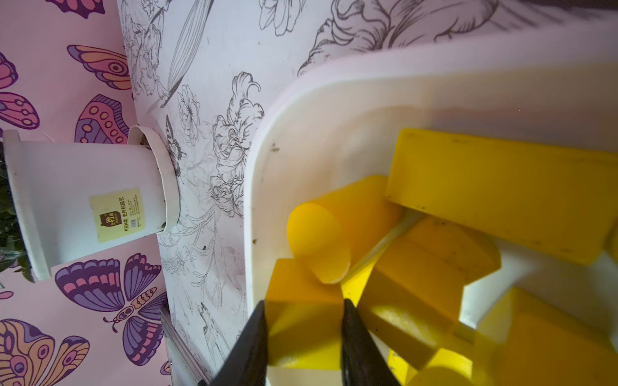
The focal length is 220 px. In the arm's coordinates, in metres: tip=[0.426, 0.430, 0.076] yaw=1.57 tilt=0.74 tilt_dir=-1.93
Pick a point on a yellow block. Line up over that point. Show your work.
Yellow block: at (300, 317)
Where the gripper would land: (304, 312)
Gap right in the picture ≈ 0.005 m
Gap up in the picture ≈ 0.008 m (as if seen from straight overhead; perspective puts the point's pixel below the landing spot)
Picture right, in the arm's axes = (cos(yaw), sin(yaw)) = (cos(1.57), sin(1.57)) = (0.001, 1.000)
Picture up, in the arm's axes = (-sin(yaw), cos(yaw)) = (-1.000, 0.001)
Move = gap right * picture right + gap up * picture up = 0.005 * (0.001, 1.000) + 0.008 * (-1.000, 0.001) = (-0.008, 0.005) m
Goal = tip + move = (0.426, 0.430) + (-0.008, 0.005) = (0.418, 0.435) m
Distance to move = sqrt((-0.008)^2 + 0.005^2) = 0.009 m
Lined up before moving (within 0.02 m)? 0.009 < 0.02, so yes
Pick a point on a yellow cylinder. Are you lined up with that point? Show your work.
Yellow cylinder: at (318, 230)
Where the gripper would land: (304, 312)
Gap right in the picture ≈ 0.009 m
Gap up in the picture ≈ 0.040 m
Picture right, in the arm's axes = (cos(yaw), sin(yaw)) = (cos(1.57), sin(1.57)) = (0.001, 1.000)
Picture up, in the arm's axes = (-sin(yaw), cos(yaw)) = (-1.000, 0.001)
Move = gap right * picture right + gap up * picture up = 0.009 * (0.001, 1.000) + 0.040 * (-1.000, 0.001) = (-0.040, 0.009) m
Goal = tip + move = (0.426, 0.430) + (-0.040, 0.009) = (0.386, 0.439) m
Distance to move = sqrt((-0.040)^2 + 0.009^2) = 0.041 m
Lined up (within 0.02 m)? 0.041 >= 0.02, so no
